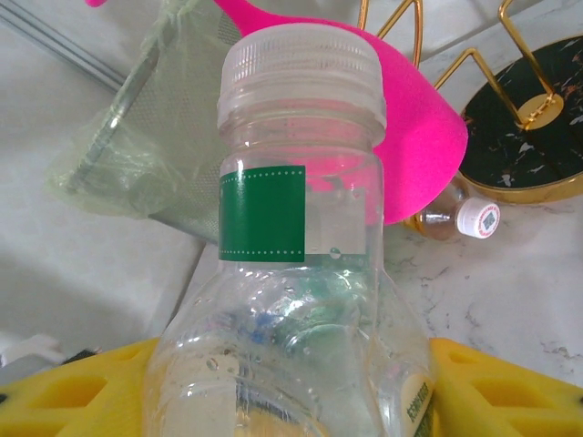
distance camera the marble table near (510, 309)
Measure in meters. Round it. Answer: I'd say 0.26 m.
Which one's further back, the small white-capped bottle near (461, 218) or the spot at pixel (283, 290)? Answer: The small white-capped bottle near (461, 218) sits farther back.
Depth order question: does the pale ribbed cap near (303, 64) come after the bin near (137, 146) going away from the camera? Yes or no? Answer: No.
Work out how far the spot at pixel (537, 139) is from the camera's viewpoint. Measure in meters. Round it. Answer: Around 0.29 m.
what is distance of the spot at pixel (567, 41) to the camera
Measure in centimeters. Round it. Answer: Somewhere near 31 cm.
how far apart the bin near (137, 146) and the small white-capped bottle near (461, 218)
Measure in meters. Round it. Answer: It's about 0.26 m.
